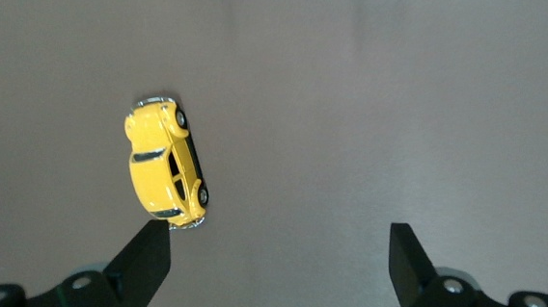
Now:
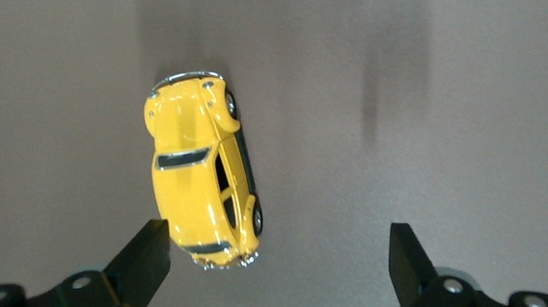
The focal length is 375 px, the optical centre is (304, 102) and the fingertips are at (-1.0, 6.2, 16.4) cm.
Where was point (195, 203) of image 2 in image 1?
[157, 184]
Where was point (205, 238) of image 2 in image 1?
[165, 206]
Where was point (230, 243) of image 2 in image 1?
[182, 211]
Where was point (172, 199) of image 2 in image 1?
[143, 182]
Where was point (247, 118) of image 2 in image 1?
[194, 127]
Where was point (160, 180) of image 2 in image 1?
[135, 169]
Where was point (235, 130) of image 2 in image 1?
[185, 136]
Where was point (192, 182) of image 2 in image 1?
[154, 170]
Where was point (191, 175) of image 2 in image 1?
[153, 166]
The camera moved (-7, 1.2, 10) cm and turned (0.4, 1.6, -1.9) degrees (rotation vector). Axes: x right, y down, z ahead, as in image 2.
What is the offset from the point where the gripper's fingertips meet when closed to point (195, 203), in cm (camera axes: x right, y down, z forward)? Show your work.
Same point in image 1: (157, 184)
Lens distortion: small
Corrected for the turn = (157, 184) rotated by (-0.4, -1.6, 1.9) degrees = (142, 183)
Shift in x = 142 - 195 = -53 px
Pixels from centre = 142 - 304 = -162 px
Depth = (focal length × move right - pixels from centre × move ahead) / shift = (375 × (-7) - (-162) × 10) / (-53) = (-2625 - (-1620)) / (-53) = -1005 / (-53) = 19.0 cm
Right of the camera = (x - centre x) × depth / focal length = (195 - 304) × 19.0 / 375 = -5.5 cm
Down from the camera = (y - centre y) × depth / focal length = (203 - 102) × 19.0 / 375 = 5.1 cm
Offset = (right, down, depth) - fingertips = (-5.5, 5.1, 19.0) - (-1.0, 6.2, 16.4) = (-4.5, -1.1, 2.6) cm
Would the fingertips close on that exact spot? no
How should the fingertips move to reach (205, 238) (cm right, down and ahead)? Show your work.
Same point in image 1: (165, 206)
Lens distortion: small
Corrected for the turn = (165, 206) rotated by (-0.4, -1.6, 1.9) degrees = (149, 205)
Shift in x = 149 - 205 = -56 px
Pixels from centre = 149 - 304 = -155 px
Depth = (focal length × move right - pixels from centre × move ahead) / shift = (375 × (-7) - (-155) × 10) / (-56) = (-2625 - (-1550)) / (-56) = -1075 / (-56) = 19.2 cm
Right of the camera = (x - centre x) × depth / focal length = (205 - 304) × 19.2 / 375 = -5.1 cm
Down from the camera = (y - centre y) × depth / focal length = (238 - 102) × 19.2 / 375 = 7.0 cm
Offset = (right, down, depth) - fingertips = (-5.1, 7.0, 19.2) - (-1.0, 6.2, 16.4) = (-4.1, 0.8, 2.8) cm
Would the fingertips close on that exact spot? no
